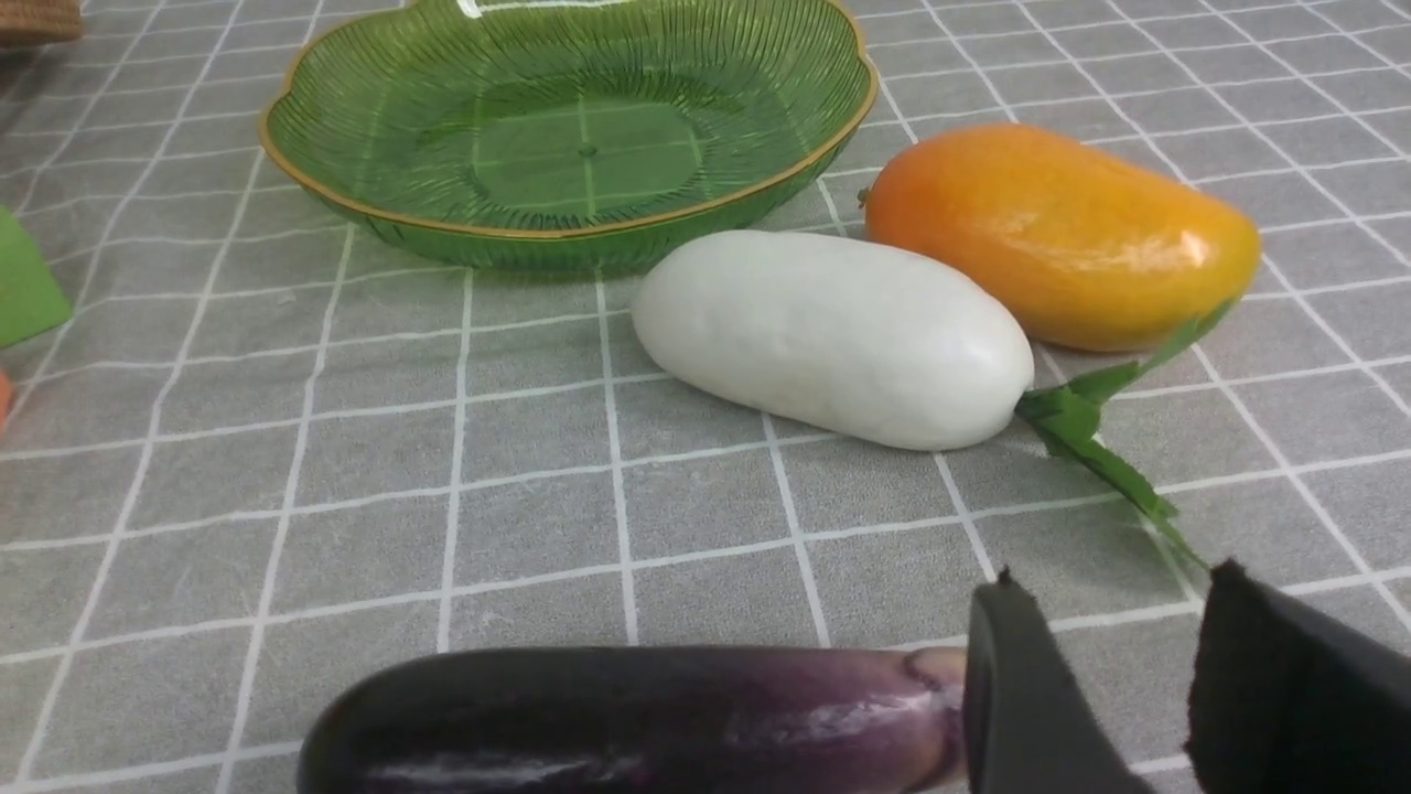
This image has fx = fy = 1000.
the white radish at <825, 329> camera distance: 276 millimeters
the dark purple eggplant at <516, 720> camera distance: 184 millimeters
max dimension of the white radish at <825, 329>: 119 millimeters
